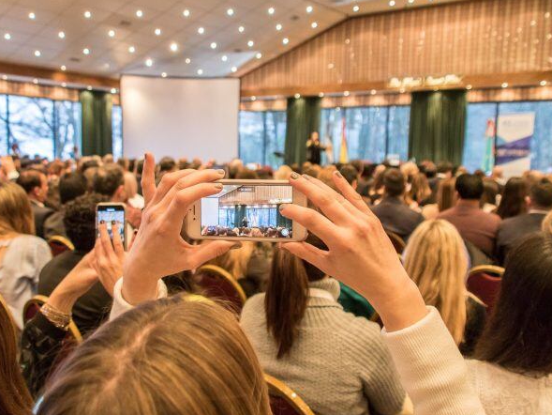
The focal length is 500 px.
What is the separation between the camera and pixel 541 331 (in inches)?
49.8

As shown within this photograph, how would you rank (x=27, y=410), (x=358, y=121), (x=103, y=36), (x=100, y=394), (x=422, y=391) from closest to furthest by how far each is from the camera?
(x=100, y=394) → (x=422, y=391) → (x=27, y=410) → (x=103, y=36) → (x=358, y=121)

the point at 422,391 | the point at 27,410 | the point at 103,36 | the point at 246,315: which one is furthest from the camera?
the point at 103,36

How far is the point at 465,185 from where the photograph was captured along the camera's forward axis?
13.7 ft

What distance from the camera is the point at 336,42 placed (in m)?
15.8

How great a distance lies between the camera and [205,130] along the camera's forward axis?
52.5ft

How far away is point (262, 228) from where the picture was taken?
0.95 metres

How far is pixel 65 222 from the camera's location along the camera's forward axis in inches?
103

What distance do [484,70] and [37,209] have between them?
1247 centimetres

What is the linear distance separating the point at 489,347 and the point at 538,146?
14151mm

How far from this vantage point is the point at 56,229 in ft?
13.7

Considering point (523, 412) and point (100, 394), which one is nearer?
point (100, 394)

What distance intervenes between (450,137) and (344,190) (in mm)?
14556

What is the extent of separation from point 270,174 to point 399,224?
10.2ft

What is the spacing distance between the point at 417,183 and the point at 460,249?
4537mm

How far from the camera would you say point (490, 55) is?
44.2 feet

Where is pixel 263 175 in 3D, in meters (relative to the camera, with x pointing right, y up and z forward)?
(-0.17, 0.44, 6.78)

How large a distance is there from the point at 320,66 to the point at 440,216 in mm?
12694

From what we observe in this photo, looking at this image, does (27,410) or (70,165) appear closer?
(27,410)

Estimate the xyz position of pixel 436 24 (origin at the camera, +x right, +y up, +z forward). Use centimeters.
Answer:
(449, 512, 1419)

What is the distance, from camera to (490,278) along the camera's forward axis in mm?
2927

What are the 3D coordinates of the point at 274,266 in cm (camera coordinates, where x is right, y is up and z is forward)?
(-1, -21, 182)

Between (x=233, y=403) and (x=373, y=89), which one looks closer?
(x=233, y=403)
